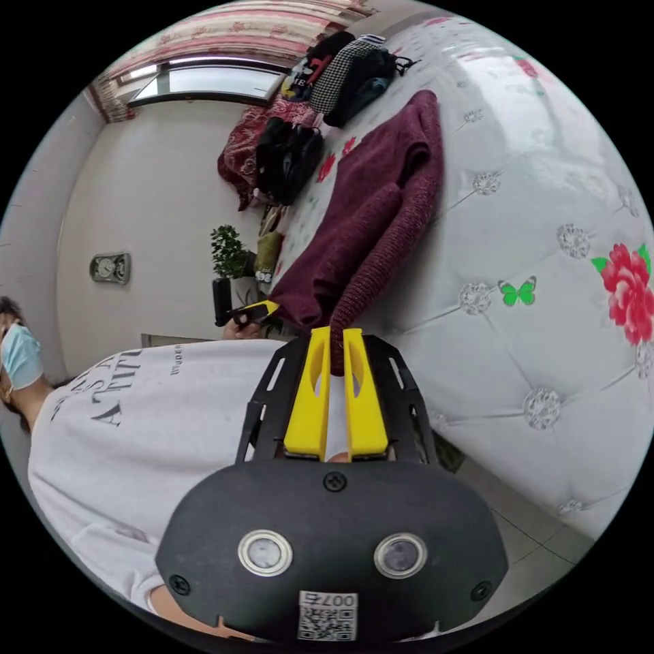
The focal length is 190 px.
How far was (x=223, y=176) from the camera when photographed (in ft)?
5.13

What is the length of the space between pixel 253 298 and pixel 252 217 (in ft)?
3.25

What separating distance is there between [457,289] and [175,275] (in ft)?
8.30

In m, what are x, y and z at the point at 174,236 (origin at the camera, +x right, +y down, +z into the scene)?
(-1.739, -1.102, 1.588)

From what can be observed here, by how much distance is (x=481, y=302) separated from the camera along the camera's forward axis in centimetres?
19.5

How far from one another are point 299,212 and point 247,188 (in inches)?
54.37

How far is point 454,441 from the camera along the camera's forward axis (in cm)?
20.2

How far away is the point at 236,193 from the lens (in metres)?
1.75

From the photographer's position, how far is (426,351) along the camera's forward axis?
266 mm

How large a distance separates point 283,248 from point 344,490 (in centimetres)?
137.3

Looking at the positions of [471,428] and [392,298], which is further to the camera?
[392,298]

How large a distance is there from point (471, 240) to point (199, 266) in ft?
8.01

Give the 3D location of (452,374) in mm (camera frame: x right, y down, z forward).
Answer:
(170, 55, 224)

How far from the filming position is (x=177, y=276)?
174.8cm

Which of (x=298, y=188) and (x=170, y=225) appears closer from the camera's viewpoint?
(x=298, y=188)

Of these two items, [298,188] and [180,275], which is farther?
[180,275]

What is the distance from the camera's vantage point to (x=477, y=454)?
167mm

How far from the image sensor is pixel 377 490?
4.2cm

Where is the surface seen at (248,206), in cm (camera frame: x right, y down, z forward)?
(-93.3, -151.6, 186.4)

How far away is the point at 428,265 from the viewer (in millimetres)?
270

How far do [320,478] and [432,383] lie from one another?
257 millimetres

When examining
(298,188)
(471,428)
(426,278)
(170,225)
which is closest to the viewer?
(471,428)

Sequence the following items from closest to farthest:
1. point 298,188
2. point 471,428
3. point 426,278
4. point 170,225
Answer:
point 471,428 < point 426,278 < point 298,188 < point 170,225
